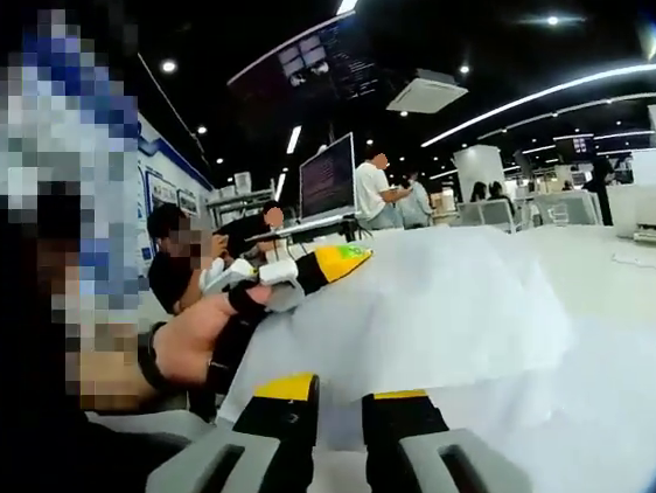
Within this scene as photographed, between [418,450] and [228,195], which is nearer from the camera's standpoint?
[418,450]

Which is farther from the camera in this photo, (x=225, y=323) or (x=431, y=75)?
(x=431, y=75)

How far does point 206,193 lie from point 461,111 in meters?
5.05

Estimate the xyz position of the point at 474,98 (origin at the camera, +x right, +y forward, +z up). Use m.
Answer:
(2.359, 2.995, 2.507)

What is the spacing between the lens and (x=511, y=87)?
2.40 meters

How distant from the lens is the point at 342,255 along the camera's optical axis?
208 millimetres

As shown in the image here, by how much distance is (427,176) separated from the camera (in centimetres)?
495.0

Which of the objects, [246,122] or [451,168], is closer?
[246,122]

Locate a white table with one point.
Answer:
(619,365)

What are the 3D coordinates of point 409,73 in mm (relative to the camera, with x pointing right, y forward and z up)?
(978, 2415, 2211)

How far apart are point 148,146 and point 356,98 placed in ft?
8.88

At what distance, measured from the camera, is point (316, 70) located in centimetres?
67.3

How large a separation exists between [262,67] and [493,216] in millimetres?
2895

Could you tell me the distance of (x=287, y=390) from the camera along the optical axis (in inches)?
3.38

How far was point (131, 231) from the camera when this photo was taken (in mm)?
1682

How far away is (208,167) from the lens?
14.377 feet

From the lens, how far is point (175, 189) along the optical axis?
2.94 metres

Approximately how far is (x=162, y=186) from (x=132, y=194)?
0.81 metres
